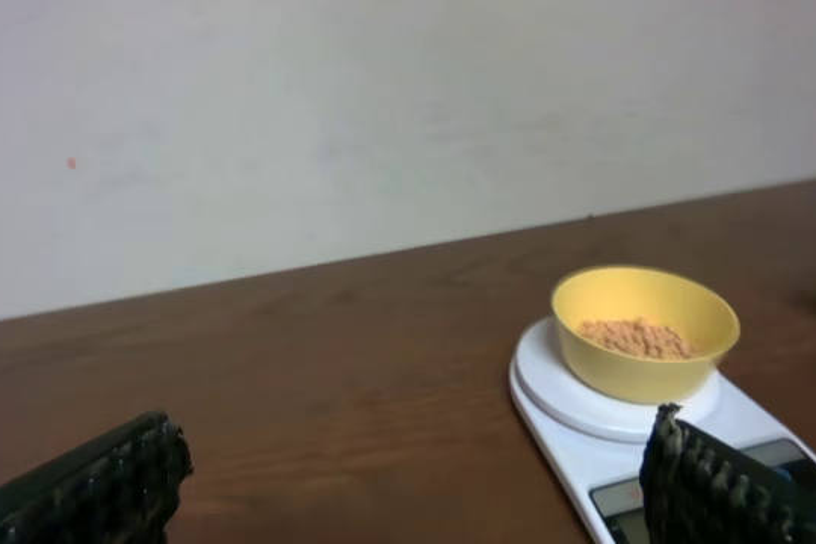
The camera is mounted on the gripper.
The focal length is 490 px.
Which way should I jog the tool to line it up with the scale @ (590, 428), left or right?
right
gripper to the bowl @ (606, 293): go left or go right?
right
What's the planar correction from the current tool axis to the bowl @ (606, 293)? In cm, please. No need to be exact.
right by 15cm, down by 11cm
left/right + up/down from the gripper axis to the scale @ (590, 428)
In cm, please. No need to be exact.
right by 11cm, down by 16cm
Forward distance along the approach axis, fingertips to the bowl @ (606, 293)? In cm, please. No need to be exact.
roughly 27cm
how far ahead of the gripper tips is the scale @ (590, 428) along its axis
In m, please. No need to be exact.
roughly 0.17m
